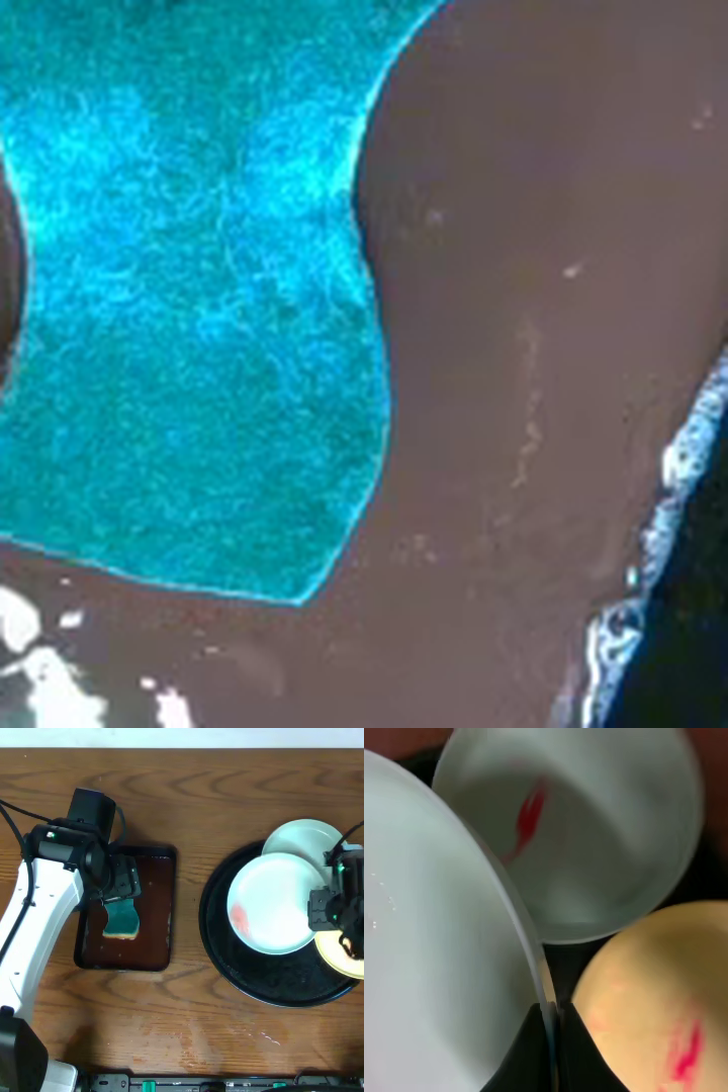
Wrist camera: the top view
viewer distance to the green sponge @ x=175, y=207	20 cm.
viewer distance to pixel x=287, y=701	26 cm.
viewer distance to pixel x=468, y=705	26 cm.
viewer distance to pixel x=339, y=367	22 cm.
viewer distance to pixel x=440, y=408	24 cm.
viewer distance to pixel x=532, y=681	26 cm.
